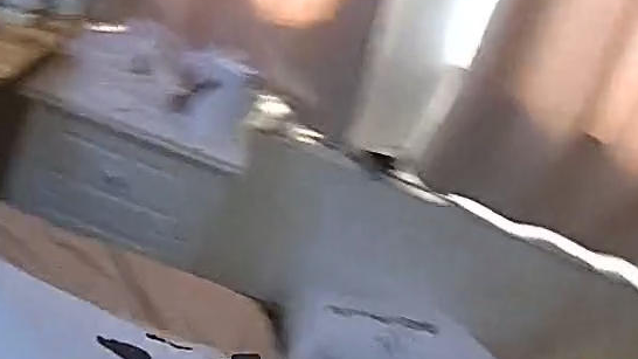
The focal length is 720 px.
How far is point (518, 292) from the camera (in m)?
1.913
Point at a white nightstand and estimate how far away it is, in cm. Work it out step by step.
Position in the image: (110, 165)
Edges: (27, 122), (226, 191)
Apparent size = √((226 - 27)² + (191 - 122)²) = 211 px
Actual size ≈ 46.6 cm
Depth = focal length · actual size / apparent size = 720 · 46.6 / 211 = 159.0 cm
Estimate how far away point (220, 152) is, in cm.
155.7
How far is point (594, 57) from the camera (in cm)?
171.2
